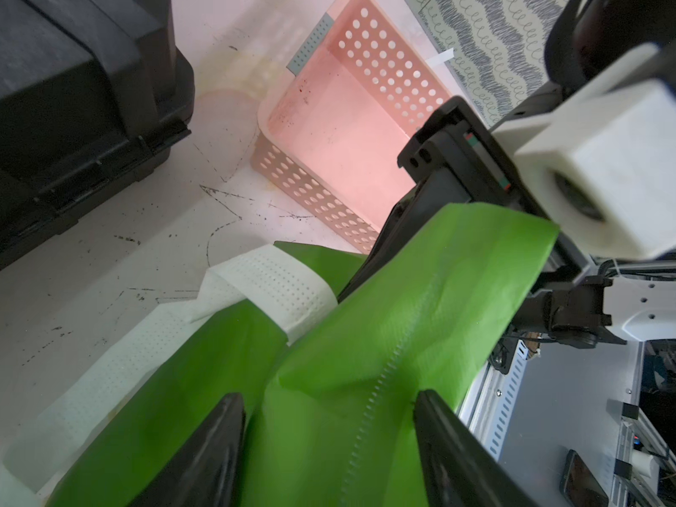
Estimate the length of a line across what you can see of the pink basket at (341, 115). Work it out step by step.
True size ≈ 21.7 cm
Opposite edges: (297, 201), (410, 46)
Apparent size = √((410 − 297)² + (201 − 46)²) = 192 px
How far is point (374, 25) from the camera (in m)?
0.327
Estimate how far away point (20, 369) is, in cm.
21.2
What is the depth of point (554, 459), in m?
0.519
